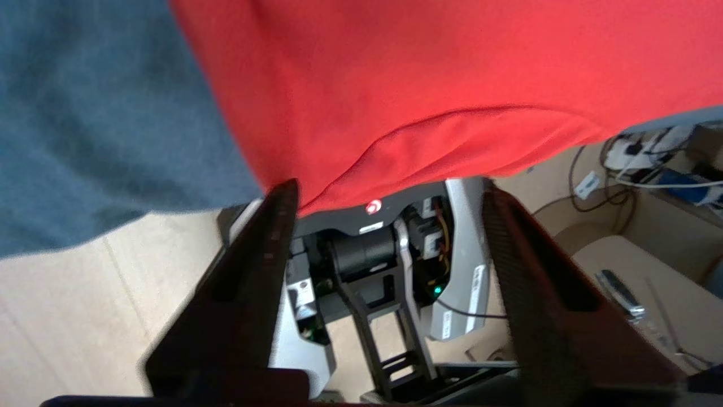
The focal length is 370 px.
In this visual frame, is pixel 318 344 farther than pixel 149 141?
Yes

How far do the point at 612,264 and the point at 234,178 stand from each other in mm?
1280

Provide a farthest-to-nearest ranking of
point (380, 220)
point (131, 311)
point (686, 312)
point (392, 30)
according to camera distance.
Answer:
point (686, 312) → point (131, 311) → point (380, 220) → point (392, 30)

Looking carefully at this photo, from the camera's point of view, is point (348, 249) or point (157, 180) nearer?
point (157, 180)

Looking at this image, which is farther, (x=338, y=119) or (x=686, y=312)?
(x=686, y=312)

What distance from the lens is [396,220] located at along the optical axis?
0.701 m

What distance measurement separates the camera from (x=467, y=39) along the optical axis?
133mm

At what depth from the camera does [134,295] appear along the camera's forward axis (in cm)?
77.3

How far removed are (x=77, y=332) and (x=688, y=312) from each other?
148.2 cm

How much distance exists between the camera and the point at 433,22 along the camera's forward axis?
0.125m

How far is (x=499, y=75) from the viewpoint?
150mm

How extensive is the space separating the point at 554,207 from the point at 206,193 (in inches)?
48.23

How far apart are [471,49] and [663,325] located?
1207 mm

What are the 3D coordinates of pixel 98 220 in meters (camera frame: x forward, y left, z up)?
(0.142, 0.102, -0.004)

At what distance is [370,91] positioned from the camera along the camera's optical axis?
134 millimetres

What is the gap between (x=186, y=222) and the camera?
2.411 ft

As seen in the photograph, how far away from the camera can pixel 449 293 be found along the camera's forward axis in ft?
2.579

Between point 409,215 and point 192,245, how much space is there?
0.453m

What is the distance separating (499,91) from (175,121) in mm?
126

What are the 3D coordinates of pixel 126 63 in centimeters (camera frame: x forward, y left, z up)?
(10.3, 6.5, 4.1)

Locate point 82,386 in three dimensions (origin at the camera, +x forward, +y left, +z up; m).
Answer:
(0.826, 0.626, -0.401)

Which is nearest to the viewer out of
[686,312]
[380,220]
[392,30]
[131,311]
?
[392,30]

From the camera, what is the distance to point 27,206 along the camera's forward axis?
124 millimetres
